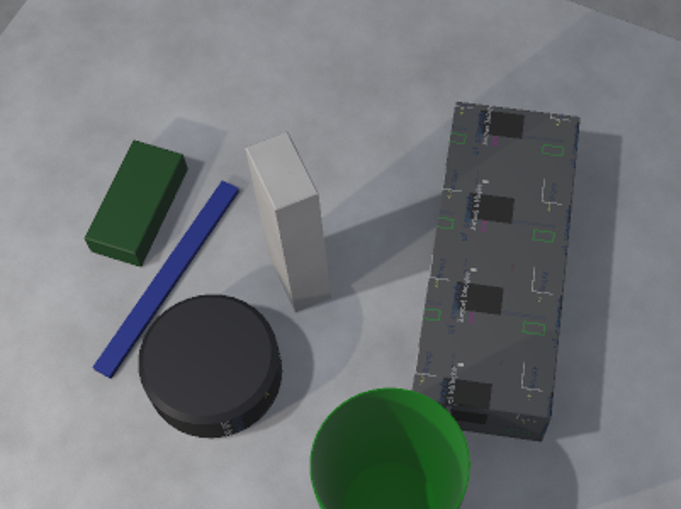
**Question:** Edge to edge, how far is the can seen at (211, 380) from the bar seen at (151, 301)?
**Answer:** Roughly 0.6 inches.

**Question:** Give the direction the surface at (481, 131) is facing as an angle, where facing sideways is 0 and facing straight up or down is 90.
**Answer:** Roughly 90 degrees.

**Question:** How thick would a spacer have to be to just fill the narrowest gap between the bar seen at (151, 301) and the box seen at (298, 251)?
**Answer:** Roughly 1.7 inches.

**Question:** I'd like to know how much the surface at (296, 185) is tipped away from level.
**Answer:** Roughly 0 degrees.

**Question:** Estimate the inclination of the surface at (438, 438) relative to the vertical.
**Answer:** Roughly 7 degrees.

